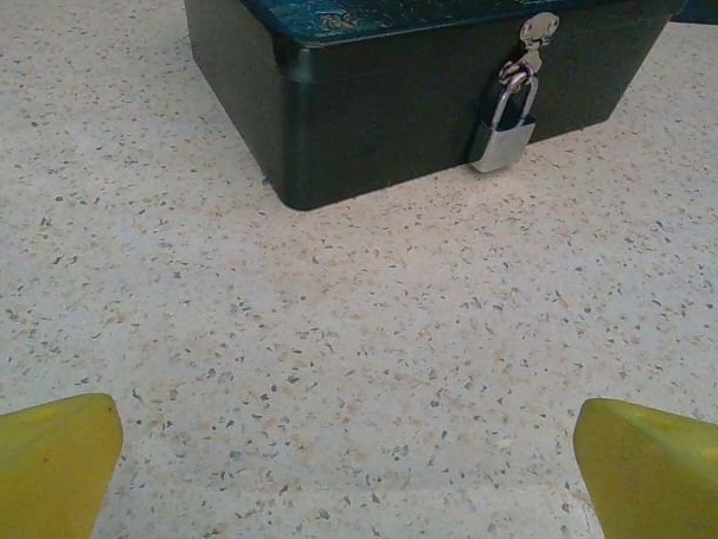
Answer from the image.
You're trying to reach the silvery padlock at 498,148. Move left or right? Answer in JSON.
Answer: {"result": "right"}
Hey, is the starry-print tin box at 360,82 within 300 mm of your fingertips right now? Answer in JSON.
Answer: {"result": true}
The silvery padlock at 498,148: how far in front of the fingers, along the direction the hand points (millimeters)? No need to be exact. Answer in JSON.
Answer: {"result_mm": 175}
